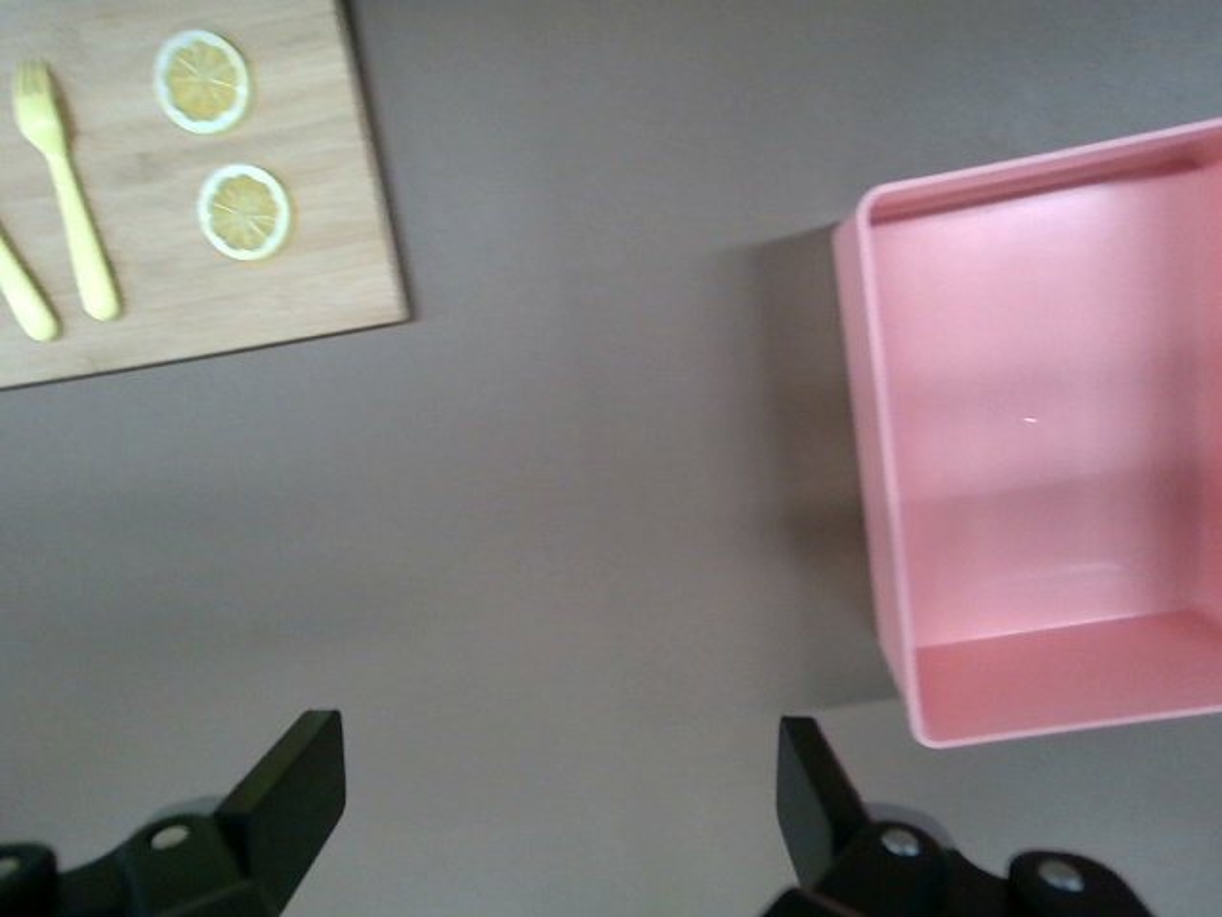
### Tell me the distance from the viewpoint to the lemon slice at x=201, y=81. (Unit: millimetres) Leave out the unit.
450

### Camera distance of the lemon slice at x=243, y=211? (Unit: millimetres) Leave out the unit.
466

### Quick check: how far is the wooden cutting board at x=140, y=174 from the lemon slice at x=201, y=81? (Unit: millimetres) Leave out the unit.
72

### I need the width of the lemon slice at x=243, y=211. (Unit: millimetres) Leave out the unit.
60

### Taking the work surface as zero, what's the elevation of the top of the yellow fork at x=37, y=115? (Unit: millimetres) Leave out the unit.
21

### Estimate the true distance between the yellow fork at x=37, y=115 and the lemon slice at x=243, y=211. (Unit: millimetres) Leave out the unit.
132

